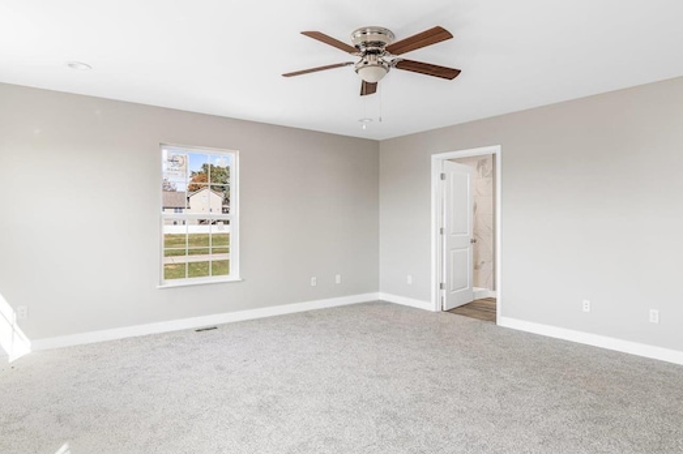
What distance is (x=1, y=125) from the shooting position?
3.74 meters

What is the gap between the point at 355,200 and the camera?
20.1 feet

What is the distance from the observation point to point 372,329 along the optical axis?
459 centimetres

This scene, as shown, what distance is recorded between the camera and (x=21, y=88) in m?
3.83

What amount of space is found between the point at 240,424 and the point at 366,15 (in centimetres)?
258

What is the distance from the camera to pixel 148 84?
376 centimetres

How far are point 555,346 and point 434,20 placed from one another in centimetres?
319

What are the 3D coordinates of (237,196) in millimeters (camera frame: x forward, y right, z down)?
(5049, -1274, -371)

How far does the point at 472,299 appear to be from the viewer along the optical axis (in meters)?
6.19

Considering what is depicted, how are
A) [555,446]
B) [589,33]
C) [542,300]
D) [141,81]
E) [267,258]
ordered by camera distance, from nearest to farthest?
[555,446] → [589,33] → [141,81] → [542,300] → [267,258]

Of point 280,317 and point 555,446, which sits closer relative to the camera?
point 555,446

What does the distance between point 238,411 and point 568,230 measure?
3.58 m

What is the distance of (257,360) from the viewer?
11.7 ft

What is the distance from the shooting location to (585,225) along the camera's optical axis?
406cm

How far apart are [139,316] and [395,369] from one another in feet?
9.21

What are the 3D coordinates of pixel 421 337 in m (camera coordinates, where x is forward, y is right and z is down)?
(4.29, 0.84, 1.17)

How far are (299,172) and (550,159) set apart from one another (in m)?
3.03

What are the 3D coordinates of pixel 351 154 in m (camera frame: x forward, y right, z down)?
(6.08, 0.16, -1.07)

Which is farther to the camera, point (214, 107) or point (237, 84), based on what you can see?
point (214, 107)

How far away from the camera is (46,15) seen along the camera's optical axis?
2.54 m

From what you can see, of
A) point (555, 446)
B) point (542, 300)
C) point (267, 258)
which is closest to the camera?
point (555, 446)

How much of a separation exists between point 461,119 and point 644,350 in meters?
3.05

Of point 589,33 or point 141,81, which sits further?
point 141,81
